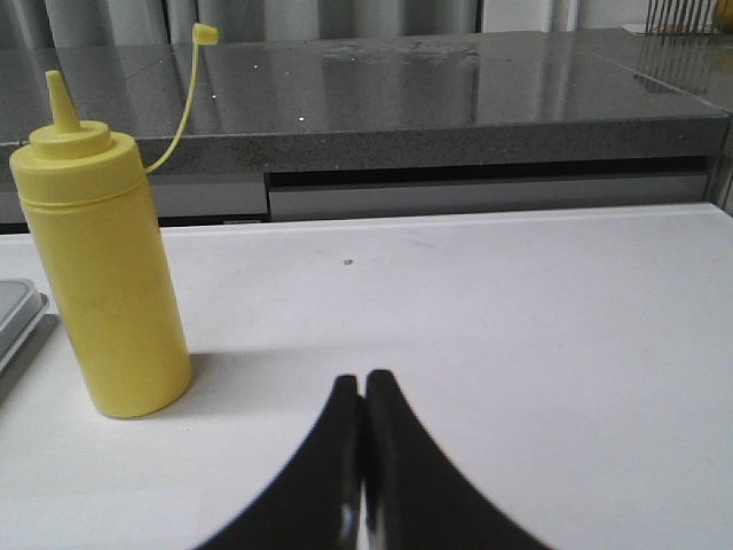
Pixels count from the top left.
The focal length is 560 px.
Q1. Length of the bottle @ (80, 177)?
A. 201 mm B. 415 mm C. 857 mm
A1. A

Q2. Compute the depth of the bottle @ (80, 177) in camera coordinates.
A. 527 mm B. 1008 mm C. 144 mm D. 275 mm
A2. D

